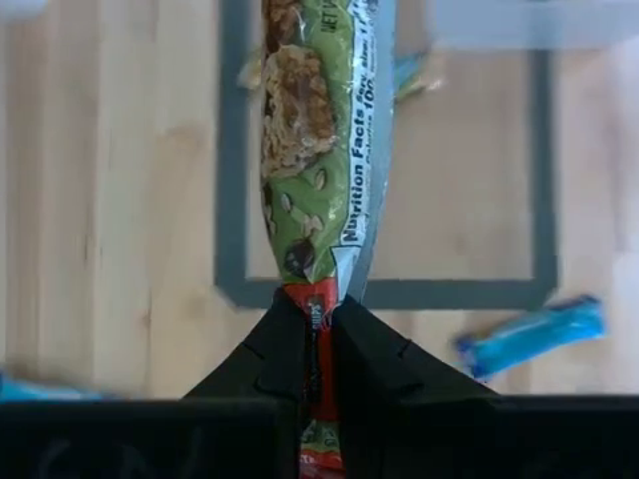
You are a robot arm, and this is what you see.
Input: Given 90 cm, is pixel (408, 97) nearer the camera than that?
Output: yes
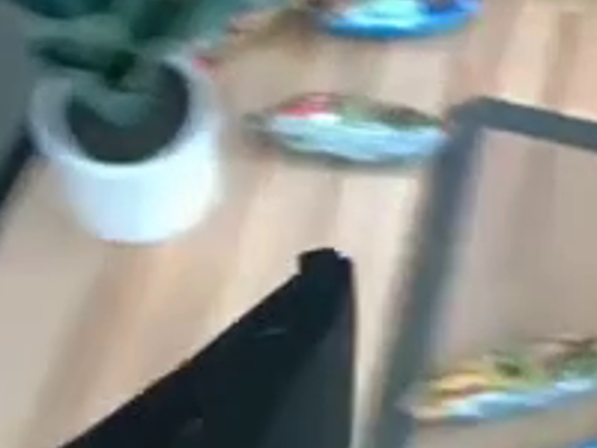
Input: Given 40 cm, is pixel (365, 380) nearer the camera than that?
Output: no
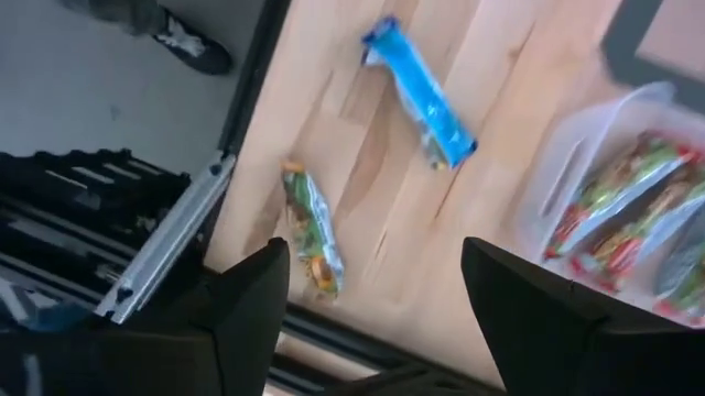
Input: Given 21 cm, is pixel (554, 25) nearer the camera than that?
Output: no
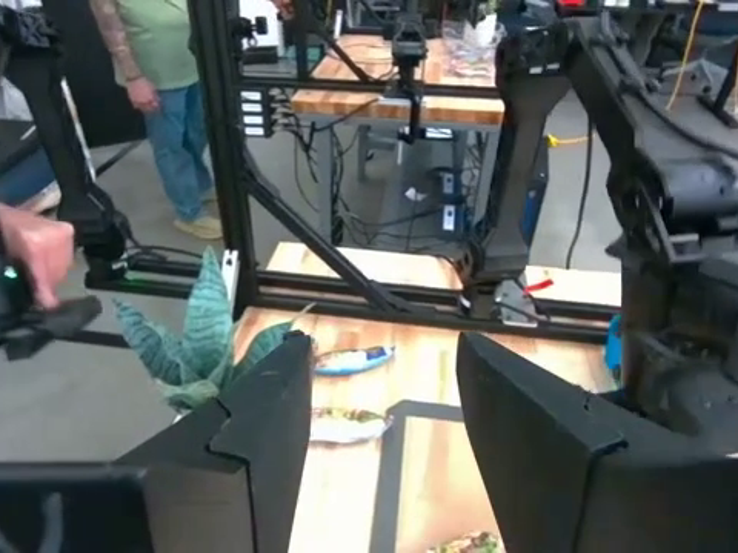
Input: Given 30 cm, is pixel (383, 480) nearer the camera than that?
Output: no
